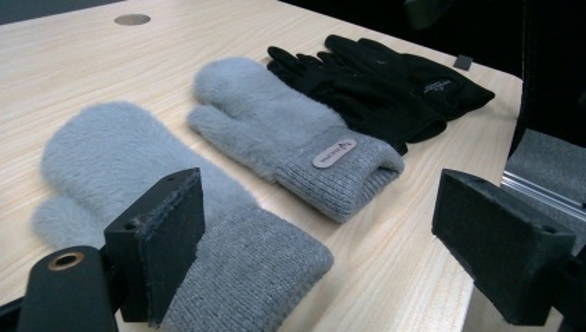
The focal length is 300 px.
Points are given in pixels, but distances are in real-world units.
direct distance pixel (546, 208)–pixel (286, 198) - 125.7 cm
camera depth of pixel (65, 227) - 17.5 cm
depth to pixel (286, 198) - 22.4 cm
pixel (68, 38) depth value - 38.2 cm
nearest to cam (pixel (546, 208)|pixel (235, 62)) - pixel (235, 62)
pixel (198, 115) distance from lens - 26.5 cm
